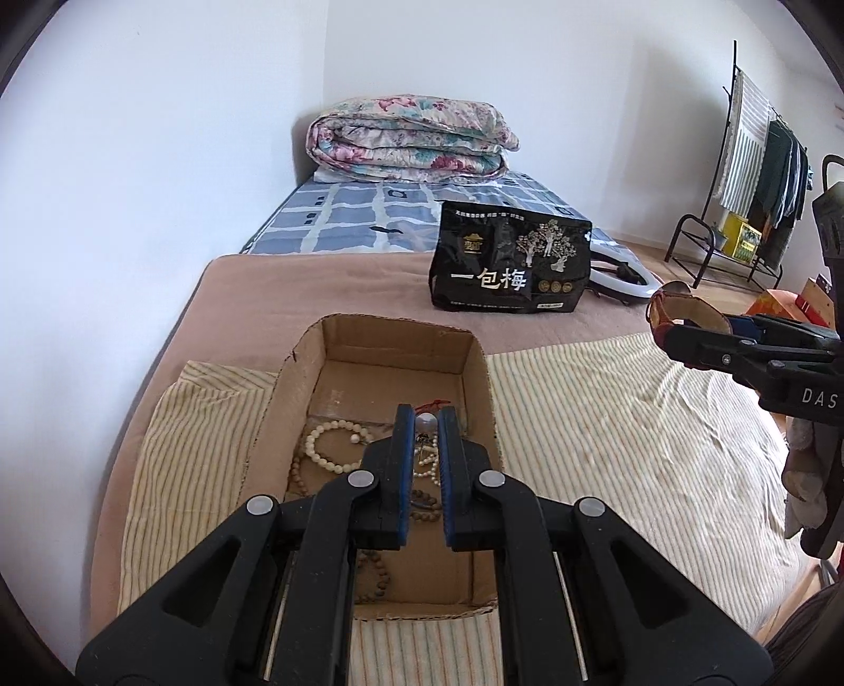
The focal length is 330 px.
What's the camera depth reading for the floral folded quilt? 37.5 inches.
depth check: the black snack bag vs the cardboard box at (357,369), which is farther The black snack bag.
